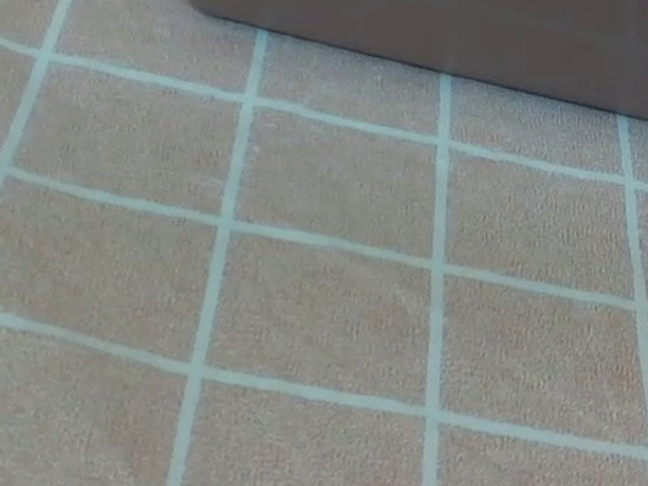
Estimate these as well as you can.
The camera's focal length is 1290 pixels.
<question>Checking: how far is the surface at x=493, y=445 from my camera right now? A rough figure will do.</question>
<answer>About 0.25 m.</answer>
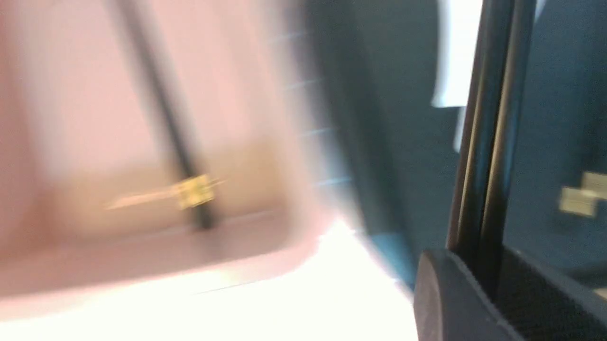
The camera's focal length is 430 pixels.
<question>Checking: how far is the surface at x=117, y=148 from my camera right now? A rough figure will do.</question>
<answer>About 0.32 m.</answer>
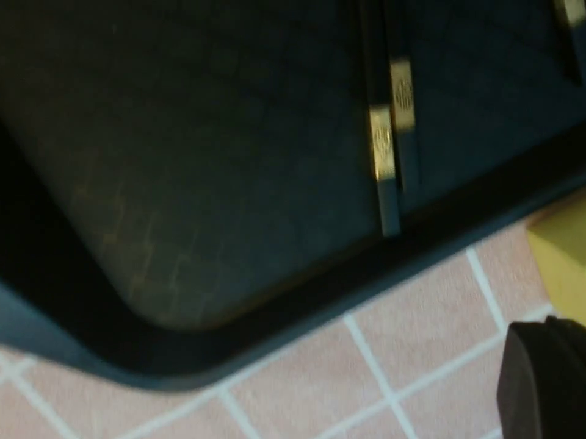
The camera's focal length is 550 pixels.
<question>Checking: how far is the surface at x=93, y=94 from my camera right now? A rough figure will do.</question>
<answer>About 0.16 m.</answer>
